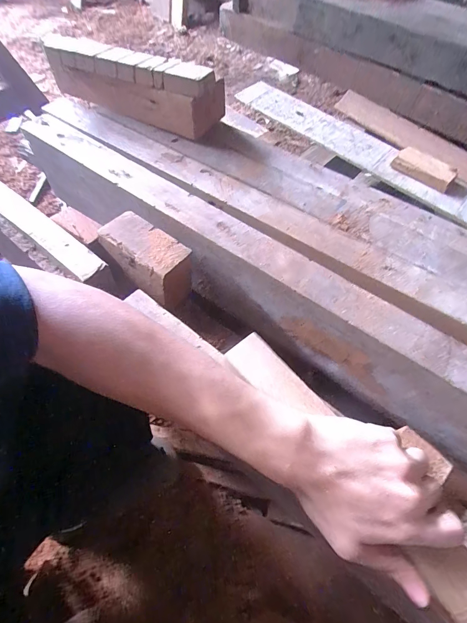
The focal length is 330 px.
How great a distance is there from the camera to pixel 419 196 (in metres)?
0.710

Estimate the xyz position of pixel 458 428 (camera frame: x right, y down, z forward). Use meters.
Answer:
(0.250, 0.130, 0.368)

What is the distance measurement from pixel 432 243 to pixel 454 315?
108mm

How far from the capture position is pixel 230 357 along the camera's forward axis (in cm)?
30.6

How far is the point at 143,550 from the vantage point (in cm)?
57.6

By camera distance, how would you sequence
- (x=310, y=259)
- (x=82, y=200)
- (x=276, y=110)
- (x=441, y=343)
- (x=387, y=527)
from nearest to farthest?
1. (x=387, y=527)
2. (x=441, y=343)
3. (x=310, y=259)
4. (x=82, y=200)
5. (x=276, y=110)

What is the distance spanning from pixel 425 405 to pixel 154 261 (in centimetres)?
35.9

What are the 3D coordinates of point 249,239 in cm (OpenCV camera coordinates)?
(2.0, -9.0, 41.4)

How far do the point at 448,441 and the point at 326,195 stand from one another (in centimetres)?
35.0

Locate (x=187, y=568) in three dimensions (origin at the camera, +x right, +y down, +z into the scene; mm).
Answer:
(-78, 437, 564)

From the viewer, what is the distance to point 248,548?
570 millimetres

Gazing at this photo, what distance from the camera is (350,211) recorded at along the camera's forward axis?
1.484 ft

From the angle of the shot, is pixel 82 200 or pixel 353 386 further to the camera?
pixel 82 200

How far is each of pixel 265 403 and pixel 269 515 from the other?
452 mm

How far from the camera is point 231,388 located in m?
0.240

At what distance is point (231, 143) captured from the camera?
534 mm

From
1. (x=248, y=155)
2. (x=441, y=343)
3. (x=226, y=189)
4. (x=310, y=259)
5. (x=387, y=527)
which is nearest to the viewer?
(x=387, y=527)

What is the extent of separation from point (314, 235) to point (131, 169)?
10.99 inches

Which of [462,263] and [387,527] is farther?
[462,263]

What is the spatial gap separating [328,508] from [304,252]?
0.905ft

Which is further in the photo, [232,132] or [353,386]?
[232,132]

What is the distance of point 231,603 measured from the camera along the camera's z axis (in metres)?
0.536

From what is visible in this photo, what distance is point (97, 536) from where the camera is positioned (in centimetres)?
58.1
